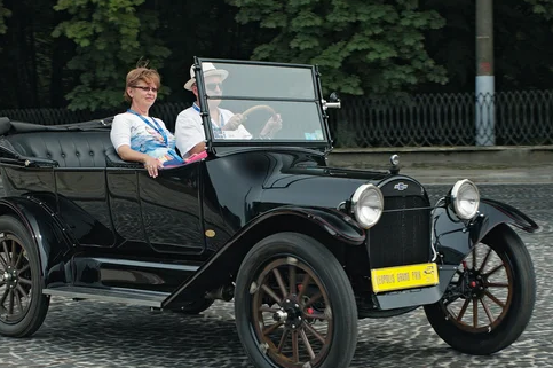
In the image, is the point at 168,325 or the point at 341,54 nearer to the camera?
the point at 168,325

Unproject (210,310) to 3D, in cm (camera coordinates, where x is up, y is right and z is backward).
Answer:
(-89, -47, -771)

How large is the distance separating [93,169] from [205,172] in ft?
3.28

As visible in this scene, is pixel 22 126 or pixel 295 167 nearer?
pixel 295 167

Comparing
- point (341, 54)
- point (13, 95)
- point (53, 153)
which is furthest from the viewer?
point (13, 95)

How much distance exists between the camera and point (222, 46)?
96.4 ft

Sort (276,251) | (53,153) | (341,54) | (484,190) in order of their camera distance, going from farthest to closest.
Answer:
(341,54)
(484,190)
(53,153)
(276,251)

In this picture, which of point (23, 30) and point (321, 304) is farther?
point (23, 30)

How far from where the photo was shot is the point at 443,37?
25.1m

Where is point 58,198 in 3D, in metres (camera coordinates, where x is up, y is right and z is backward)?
(-0.10, -1.41, -7.07)

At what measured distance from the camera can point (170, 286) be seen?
20.5 ft

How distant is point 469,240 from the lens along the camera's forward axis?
19.6ft

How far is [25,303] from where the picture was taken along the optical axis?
7.34 m

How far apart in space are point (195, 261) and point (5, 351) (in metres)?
1.28

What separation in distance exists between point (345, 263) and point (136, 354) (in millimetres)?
1429

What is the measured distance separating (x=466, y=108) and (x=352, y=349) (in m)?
18.6

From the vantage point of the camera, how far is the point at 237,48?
29.2 metres

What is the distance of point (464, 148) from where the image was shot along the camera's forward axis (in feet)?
74.0

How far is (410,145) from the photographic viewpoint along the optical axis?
2352 centimetres

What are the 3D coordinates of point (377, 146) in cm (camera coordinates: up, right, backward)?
(84, 223, -2418)

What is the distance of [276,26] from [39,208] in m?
17.8

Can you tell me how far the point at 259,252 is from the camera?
17.7ft

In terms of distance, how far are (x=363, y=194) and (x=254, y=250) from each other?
2.00 ft
